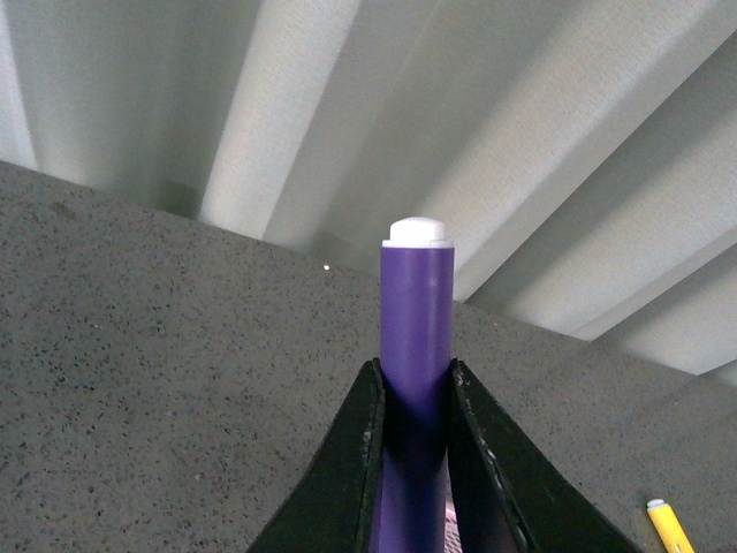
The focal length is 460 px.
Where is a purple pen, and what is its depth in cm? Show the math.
Position in the image: (416, 252)
Endpoints: (386, 384), (446, 386)
Span in the image = sqrt((446 - 386)^2 + (386 - 384)^2) = 60 px
Real span: about 1.2 cm
Depth = focal length * real span / span in the image = 460 * 1.2 / 60 = 9.2 cm
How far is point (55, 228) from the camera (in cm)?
27.3
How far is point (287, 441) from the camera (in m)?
0.25
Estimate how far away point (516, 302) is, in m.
0.45
